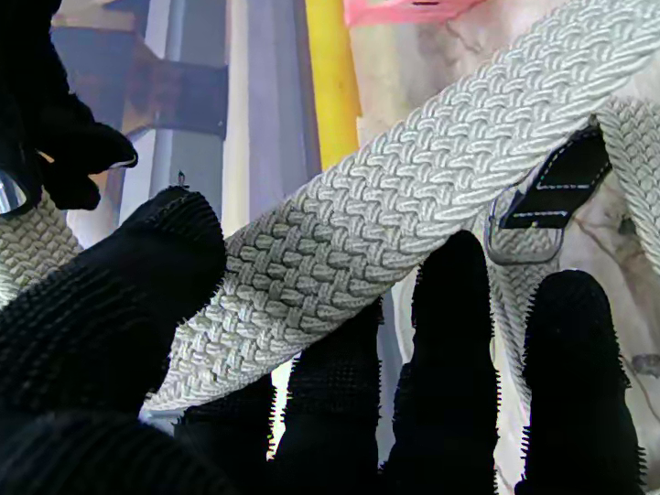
How far would I have to move to get from the surface at (33, 175) to the surface at (329, 35) in a straight line? Give it in cm. Answer in a sentence.

Going straight from the surface at (33, 175) to the surface at (329, 35) covers 61.2 cm.

Is the surface at (33, 175) nearer to the camera than the surface at (193, 172), or the other way round? Answer in a sentence.

Comparing the surface at (193, 172) with the surface at (33, 175), the nearer to the camera is the surface at (33, 175).

Of the surface at (568, 234) and the surface at (372, 16), which one is farther from the camera? Answer in a sentence.

Between the surface at (568, 234) and the surface at (372, 16), the one that lies farther from the camera is the surface at (372, 16).

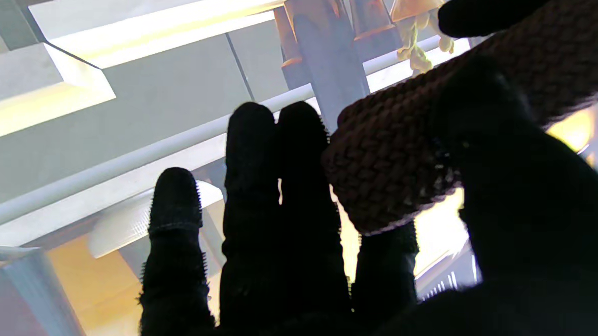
How far would I have to move to get from the surface at (264, 150) to the brown belt at (395, 172) in a straight line? Give it in cm. Answer in a sentence.

Going straight from the surface at (264, 150) to the brown belt at (395, 172) covers 4.6 cm.

Is the brown belt at (395, 172) nearer to the camera than the surface at (307, 85), or the other way round? Answer in a sentence.

Comparing the surface at (307, 85) with the brown belt at (395, 172), the nearer to the camera is the brown belt at (395, 172).

Of the surface at (534, 69) and the surface at (130, 121), which one is farther from the camera? Answer in a sentence.

Between the surface at (534, 69) and the surface at (130, 121), the one that lies farther from the camera is the surface at (130, 121).

